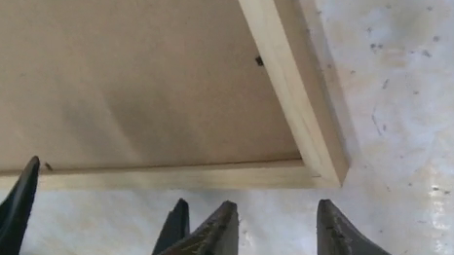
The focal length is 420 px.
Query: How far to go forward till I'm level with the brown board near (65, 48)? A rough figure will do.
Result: Approximately 0.12 meters.
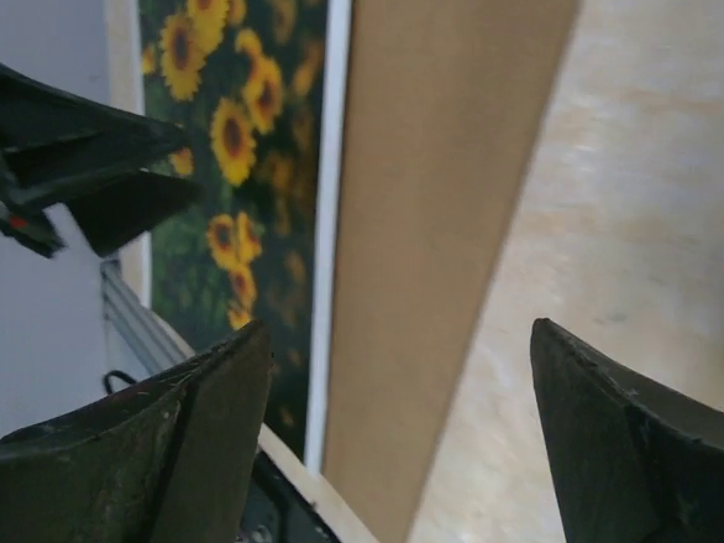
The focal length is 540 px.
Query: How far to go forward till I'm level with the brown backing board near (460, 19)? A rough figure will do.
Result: Approximately 0.12 meters.
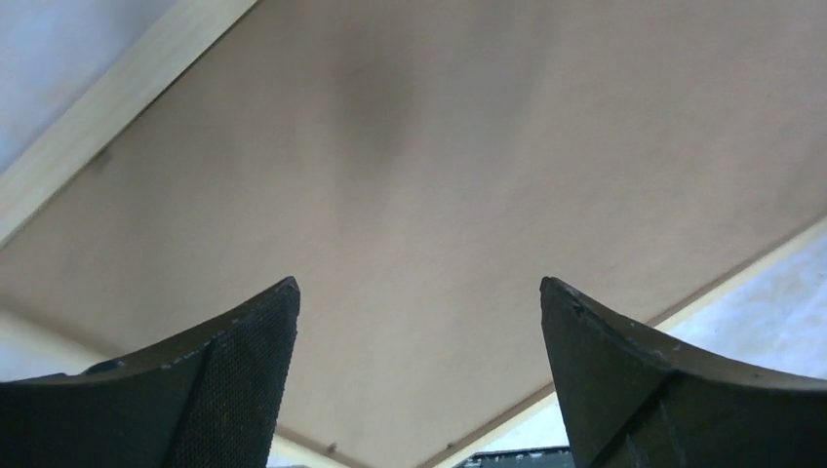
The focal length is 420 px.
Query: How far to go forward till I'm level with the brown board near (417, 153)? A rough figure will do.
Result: Approximately 0.08 meters.
